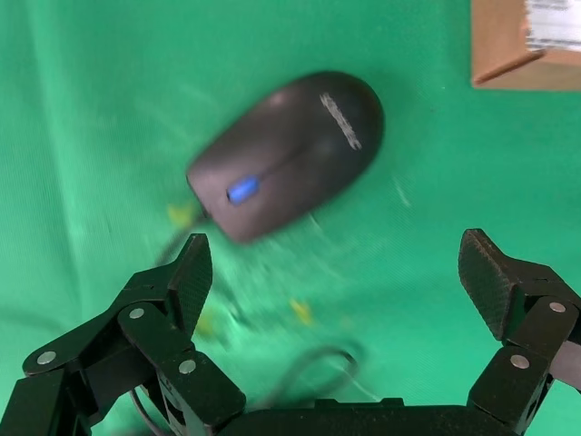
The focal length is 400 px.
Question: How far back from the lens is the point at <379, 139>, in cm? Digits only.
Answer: 21.8

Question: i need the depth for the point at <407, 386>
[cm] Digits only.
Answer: 23.2

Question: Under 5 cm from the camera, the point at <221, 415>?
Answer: No

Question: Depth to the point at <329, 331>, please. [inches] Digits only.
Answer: 8.9

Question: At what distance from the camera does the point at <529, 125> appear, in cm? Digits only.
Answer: 23.5

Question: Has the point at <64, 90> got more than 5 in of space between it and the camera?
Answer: Yes

